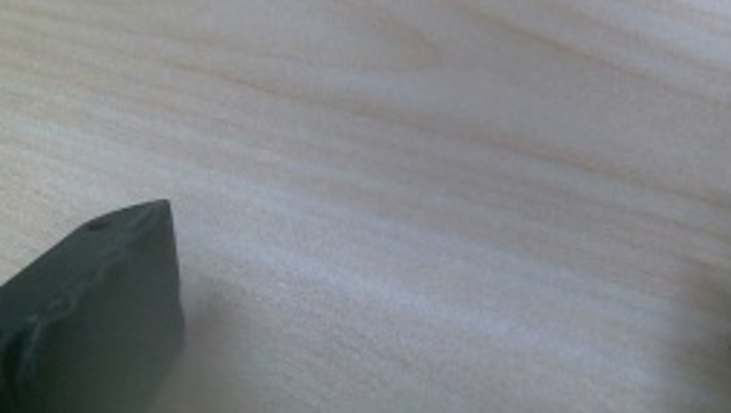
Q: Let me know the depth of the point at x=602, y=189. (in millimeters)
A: around 109 mm
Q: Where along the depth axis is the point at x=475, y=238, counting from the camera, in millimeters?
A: around 107 mm
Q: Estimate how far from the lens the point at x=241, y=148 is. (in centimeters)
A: around 11.7 cm
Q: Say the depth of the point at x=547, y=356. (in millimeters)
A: around 97 mm
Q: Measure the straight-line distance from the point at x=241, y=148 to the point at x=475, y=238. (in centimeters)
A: around 4.6 cm
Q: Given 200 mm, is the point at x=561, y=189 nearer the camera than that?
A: yep
